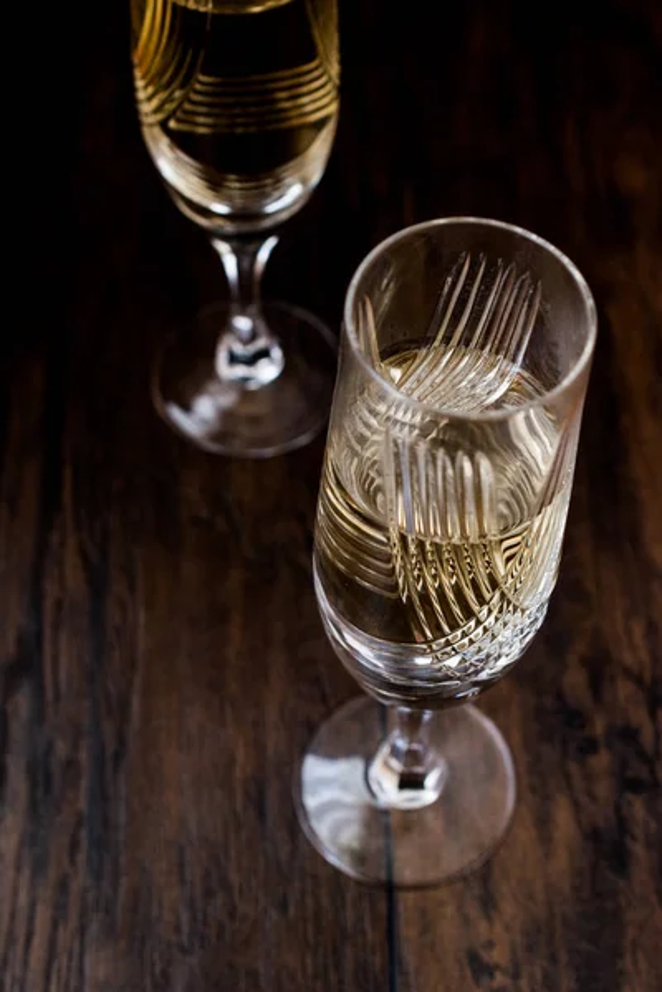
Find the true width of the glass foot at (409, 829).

Roughly 2.5 inches.

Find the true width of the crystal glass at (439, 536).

Roughly 2.2 inches.

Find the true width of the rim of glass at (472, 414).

Roughly 2.2 inches.

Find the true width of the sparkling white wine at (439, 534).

Roughly 2.2 inches.

